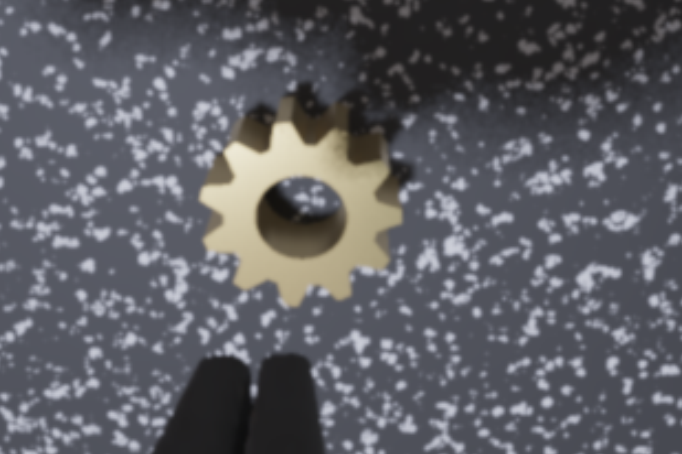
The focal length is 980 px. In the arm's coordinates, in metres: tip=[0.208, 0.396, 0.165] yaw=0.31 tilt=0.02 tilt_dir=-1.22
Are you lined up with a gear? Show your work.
Gear: pixel (292, 241)
Spot straight below the gripper: (294, 157)
Gap right in the image ~ 0.000 m
Gap up in the image ~ -0.011 m
Image right, in the arm's axes = (cos(yaw), sin(yaw)) = (cos(0.31), sin(0.31)) = (0.952, 0.305)
Image up, in the arm's axes = (-sin(yaw), cos(yaw)) = (-0.305, 0.952)
Move = gap right * image right + gap up * image up = 0.000 * (0.952, 0.305) + (-0.011) * (-0.305, 0.952) = (0.003, -0.010) m
Target = tip + move = (0.208, 0.396) + (0.003, -0.010) = (0.211, 0.386) m
Distance to move = sqrt(0.003**2 + (-0.010)**2) = 0.010 m
Lined up (within 0.02 m)? 0.010 < 0.02, so yes
